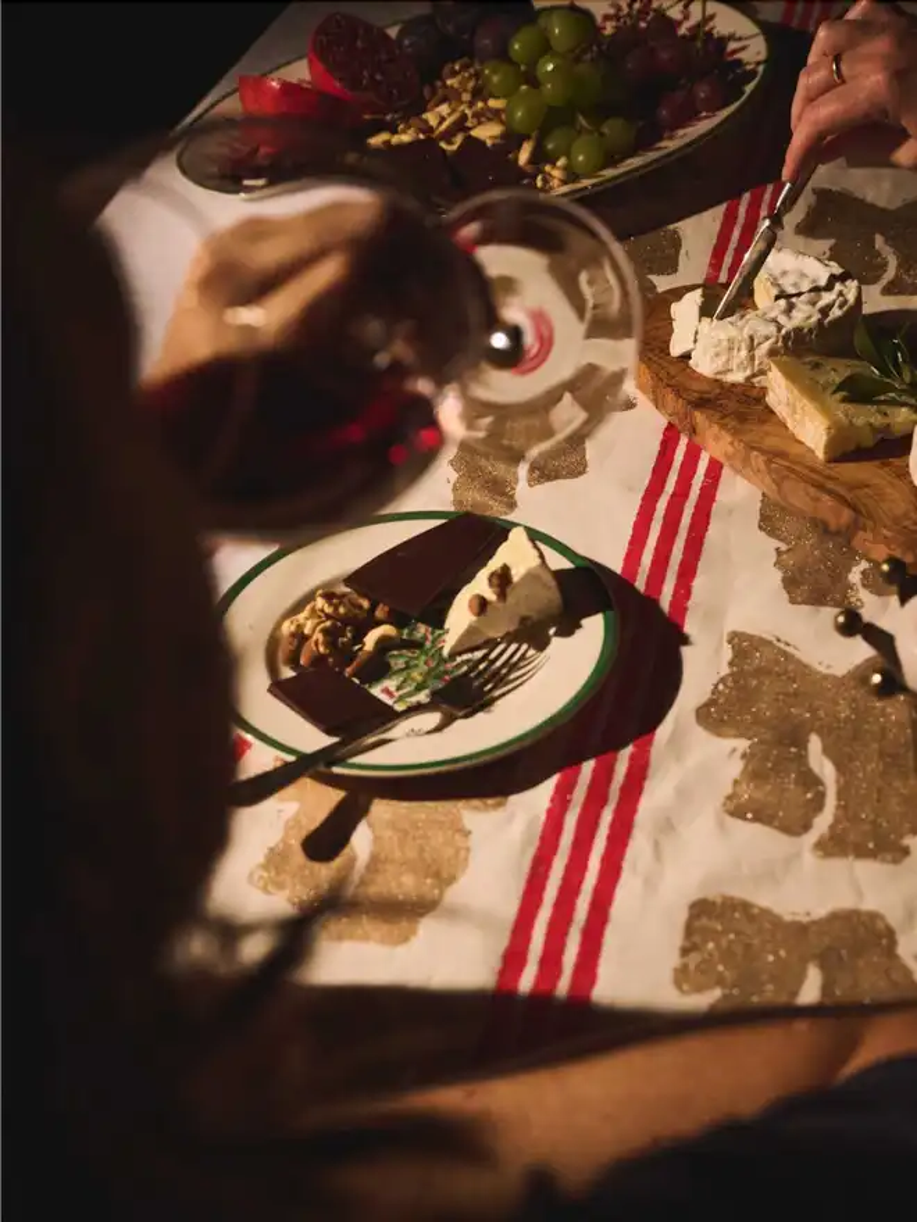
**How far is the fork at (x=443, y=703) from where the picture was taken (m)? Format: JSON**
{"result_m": 0.820}

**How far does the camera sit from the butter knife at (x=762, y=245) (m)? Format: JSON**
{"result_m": 1.066}

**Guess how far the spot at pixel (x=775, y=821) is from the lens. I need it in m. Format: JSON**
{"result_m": 0.798}

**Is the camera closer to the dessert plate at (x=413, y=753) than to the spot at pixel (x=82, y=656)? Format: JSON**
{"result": false}

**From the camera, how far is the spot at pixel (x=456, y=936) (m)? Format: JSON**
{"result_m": 0.773}

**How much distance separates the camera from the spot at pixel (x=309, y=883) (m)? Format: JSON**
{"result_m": 0.791}

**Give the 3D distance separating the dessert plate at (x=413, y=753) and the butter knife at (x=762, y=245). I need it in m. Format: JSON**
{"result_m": 0.422}

